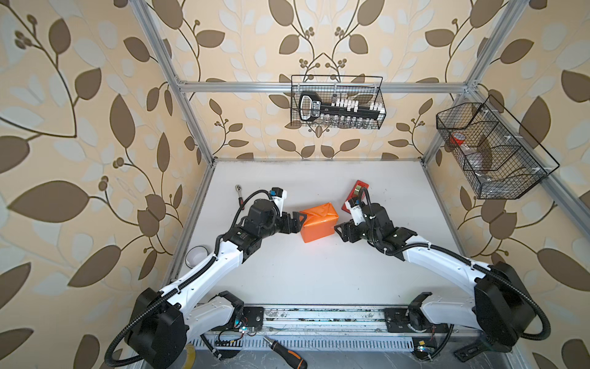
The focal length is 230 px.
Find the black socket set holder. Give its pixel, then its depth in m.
(310, 106), 0.852 m
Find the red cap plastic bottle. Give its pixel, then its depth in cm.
(476, 158), 80.3 cm
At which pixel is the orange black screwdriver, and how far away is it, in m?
(290, 357), 0.672 m
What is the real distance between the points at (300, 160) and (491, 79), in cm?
88.1
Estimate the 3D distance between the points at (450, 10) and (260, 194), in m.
0.87
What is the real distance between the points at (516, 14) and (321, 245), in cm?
102.2
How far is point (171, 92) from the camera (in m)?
0.93
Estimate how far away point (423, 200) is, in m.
1.07
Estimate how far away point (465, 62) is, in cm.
87.3
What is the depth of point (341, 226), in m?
0.76
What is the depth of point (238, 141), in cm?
117.8
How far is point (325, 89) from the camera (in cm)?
92.2
